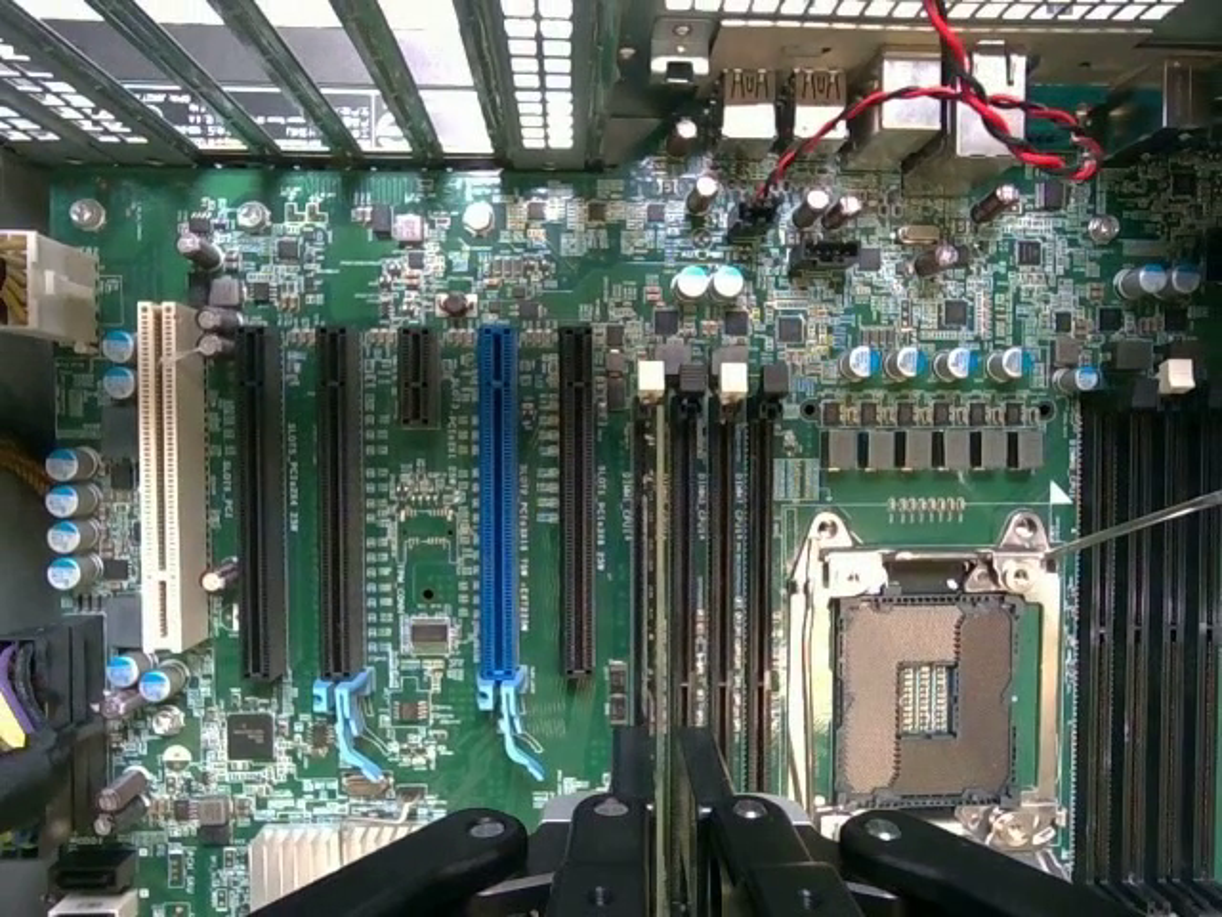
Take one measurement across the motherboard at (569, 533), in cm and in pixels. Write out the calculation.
Physical span ≈ 26.9 cm
Edge pixels: (72, 545), (1078, 521)
Apparent span = sqrt((1078 - 72)^2 + (545 - 521)^2) = 1006 px
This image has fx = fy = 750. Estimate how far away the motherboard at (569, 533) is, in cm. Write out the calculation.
Depth = focal length * physical span / apparent span = 750 * 26.9 / 1006 = 20.1 cm
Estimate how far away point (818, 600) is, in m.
0.205
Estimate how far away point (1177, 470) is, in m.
0.207
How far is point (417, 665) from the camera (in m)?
0.202
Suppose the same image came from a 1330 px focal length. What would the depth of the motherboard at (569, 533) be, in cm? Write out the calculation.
Depth = focal length * physical span / apparent span = 1330 * 26.9 / 1006 = 35.6 cm
